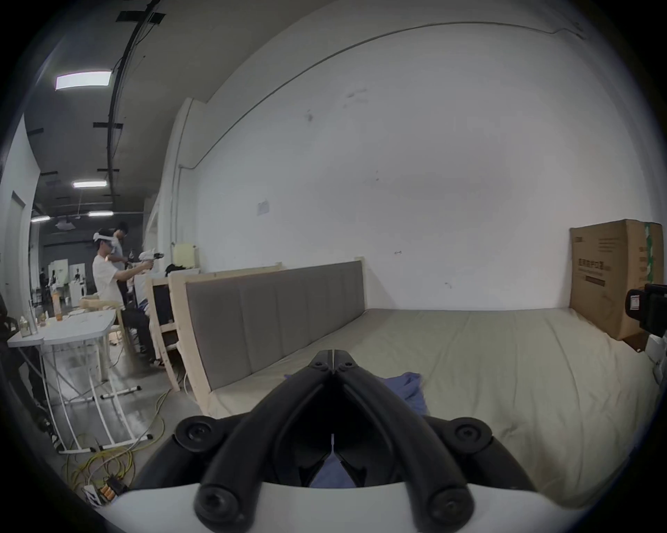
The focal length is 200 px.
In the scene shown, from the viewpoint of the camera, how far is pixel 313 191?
1618 millimetres

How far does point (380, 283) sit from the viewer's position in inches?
54.39

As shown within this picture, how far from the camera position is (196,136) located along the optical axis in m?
2.936

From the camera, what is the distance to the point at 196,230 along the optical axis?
3063 mm

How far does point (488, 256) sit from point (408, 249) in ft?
1.788

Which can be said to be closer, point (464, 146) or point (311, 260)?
point (464, 146)

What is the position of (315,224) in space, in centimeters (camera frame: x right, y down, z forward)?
(-15.6, -36.2, 163.9)

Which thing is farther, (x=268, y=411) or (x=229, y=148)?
(x=229, y=148)

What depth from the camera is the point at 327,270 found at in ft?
3.333

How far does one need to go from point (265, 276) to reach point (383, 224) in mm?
942

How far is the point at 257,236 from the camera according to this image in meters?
2.059

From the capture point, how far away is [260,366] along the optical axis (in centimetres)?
62.6

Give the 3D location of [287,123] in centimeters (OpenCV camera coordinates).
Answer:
(-50.0, -156.0, 172.7)

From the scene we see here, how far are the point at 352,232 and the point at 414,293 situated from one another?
25.14 inches

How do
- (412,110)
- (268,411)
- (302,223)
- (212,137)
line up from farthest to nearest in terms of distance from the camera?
(212,137) > (302,223) > (412,110) > (268,411)

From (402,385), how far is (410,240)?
3.233 feet

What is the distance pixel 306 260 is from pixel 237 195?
1.437 meters

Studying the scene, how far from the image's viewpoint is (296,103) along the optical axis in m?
1.648

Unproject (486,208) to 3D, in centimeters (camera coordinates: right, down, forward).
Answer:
(95.2, -36.9, 95.0)

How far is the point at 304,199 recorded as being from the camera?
66.08 inches

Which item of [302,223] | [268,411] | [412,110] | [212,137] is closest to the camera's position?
[268,411]

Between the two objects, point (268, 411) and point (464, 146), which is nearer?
point (268, 411)

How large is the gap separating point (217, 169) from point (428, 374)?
138.45 inches
